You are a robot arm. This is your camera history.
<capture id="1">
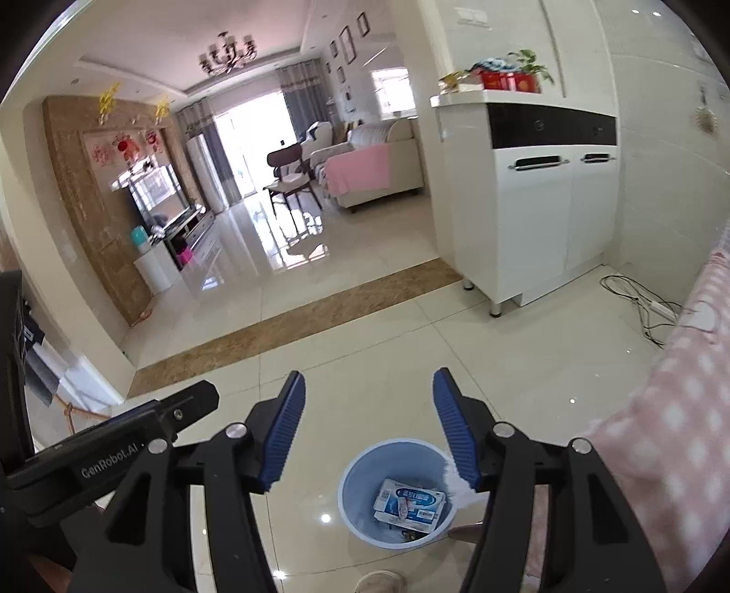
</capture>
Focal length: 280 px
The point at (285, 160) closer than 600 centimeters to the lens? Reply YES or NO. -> YES
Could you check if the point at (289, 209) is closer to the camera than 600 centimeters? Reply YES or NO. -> YES
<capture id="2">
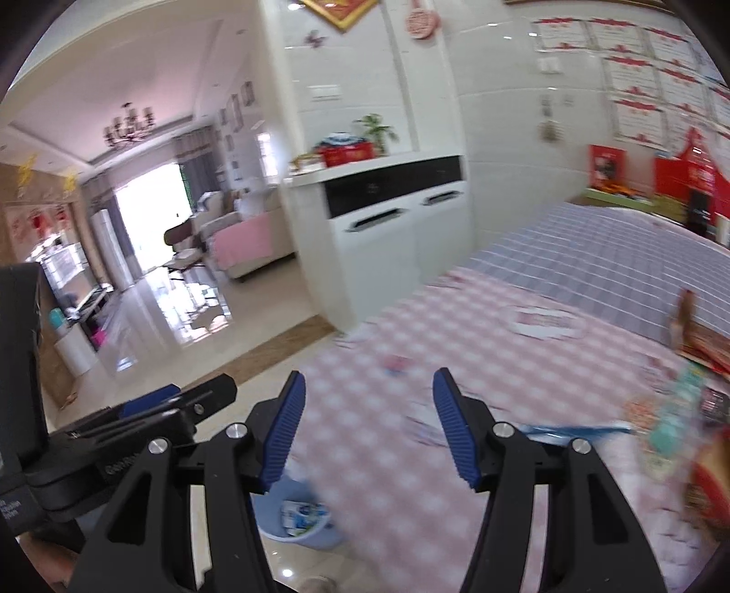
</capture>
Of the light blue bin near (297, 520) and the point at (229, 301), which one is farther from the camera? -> the point at (229, 301)
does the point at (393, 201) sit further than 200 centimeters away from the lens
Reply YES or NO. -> NO
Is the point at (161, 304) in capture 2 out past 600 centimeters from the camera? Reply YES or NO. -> NO
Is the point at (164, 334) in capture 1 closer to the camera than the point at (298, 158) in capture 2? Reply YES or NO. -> NO
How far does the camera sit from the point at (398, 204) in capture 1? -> 248 centimeters
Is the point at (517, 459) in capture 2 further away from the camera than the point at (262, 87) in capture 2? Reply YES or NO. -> NO
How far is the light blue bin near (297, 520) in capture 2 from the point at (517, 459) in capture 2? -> 88 centimeters
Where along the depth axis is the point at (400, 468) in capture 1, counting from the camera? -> 59 centimeters
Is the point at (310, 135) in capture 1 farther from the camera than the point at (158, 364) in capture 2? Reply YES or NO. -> YES
